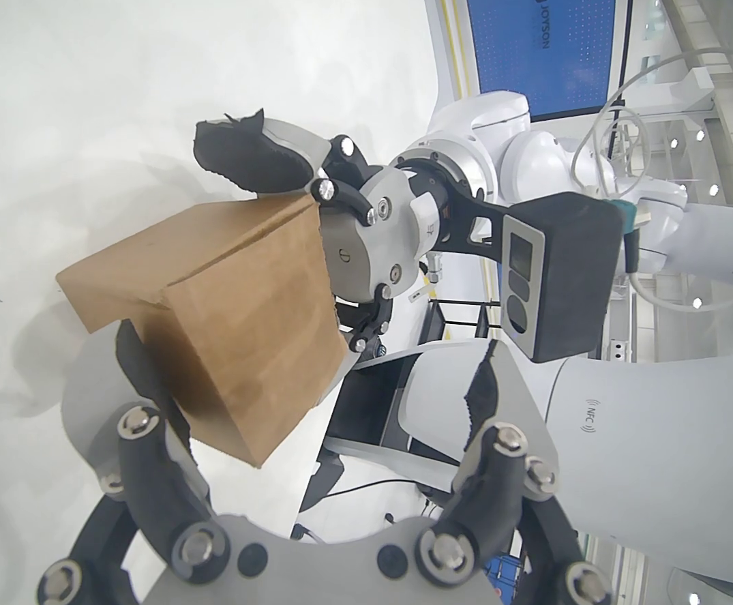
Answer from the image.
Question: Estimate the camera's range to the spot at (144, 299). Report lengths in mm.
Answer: 85 millimeters

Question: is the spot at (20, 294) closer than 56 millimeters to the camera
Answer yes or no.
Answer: no

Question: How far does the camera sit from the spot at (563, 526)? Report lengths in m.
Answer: 0.074 meters

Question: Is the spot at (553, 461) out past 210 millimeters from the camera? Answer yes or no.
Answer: no

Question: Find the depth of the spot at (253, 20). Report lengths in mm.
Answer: 204 millimeters

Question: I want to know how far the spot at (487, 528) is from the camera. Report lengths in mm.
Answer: 63 millimeters

